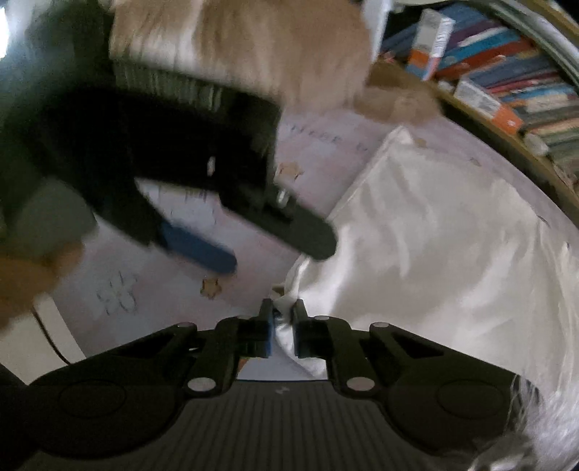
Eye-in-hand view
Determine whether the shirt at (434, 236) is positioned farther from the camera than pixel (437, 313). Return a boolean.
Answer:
true
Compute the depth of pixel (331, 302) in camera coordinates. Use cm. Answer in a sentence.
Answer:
Pixel (331, 302) sits 17.3 centimeters from the camera.
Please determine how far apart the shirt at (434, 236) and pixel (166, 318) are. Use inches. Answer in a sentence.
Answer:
The segment joining the shirt at (434, 236) and pixel (166, 318) has a length of 8.9 inches.
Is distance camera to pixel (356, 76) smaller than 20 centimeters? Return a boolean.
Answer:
false
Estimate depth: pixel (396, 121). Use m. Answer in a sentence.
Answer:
The z-distance from the camera to pixel (396, 121) is 0.327 meters.
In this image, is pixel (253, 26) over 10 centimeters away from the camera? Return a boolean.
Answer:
true
